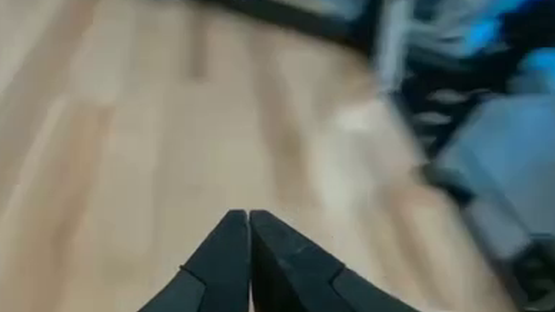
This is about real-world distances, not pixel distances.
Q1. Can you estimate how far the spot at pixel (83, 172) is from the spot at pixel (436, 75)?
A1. ~59.0 cm.

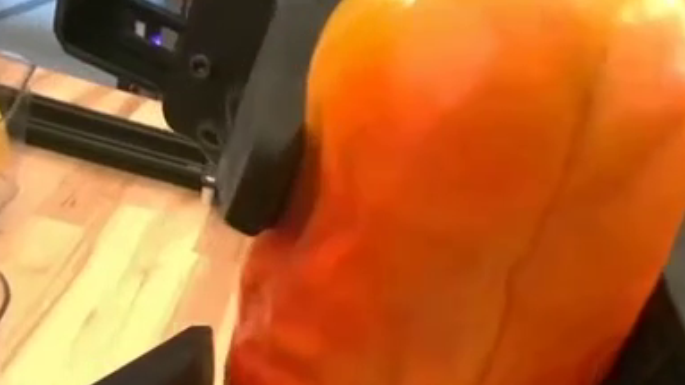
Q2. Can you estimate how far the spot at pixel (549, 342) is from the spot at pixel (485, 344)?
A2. ~0.8 cm.

